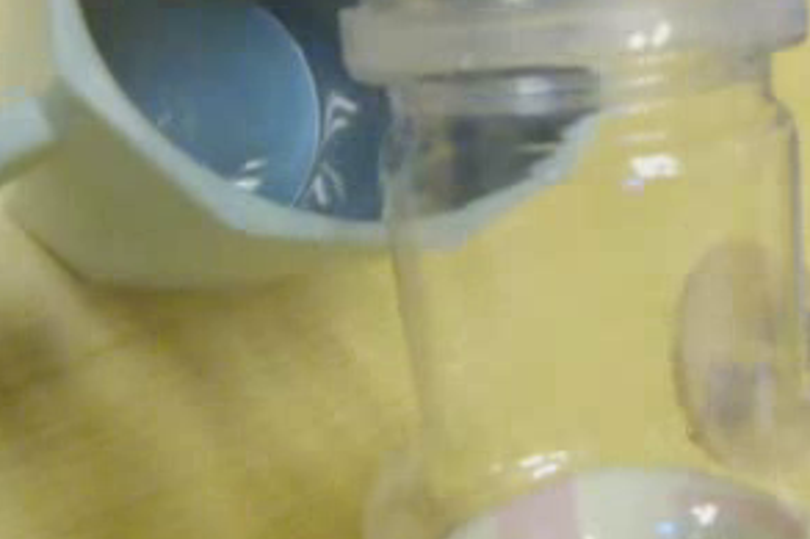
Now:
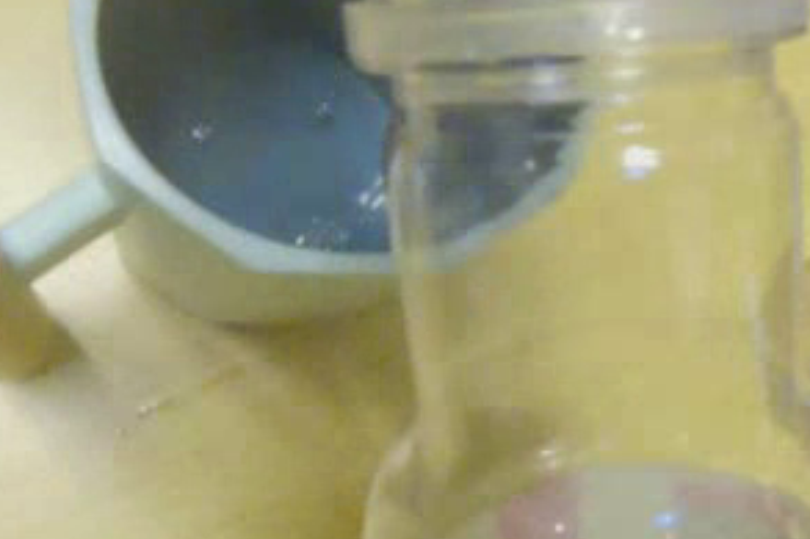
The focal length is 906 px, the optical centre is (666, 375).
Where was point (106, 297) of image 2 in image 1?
out of view
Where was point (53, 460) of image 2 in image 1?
out of view
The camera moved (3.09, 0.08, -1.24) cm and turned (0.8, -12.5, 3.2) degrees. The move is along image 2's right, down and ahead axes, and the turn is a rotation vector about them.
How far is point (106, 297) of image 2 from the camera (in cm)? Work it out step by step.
In image 1: out of view, so can't triangulate
Depth ≈ 21.4 cm
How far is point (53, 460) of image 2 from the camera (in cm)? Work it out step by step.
In image 1: out of view, so can't triangulate
Depth ≈ 20.7 cm
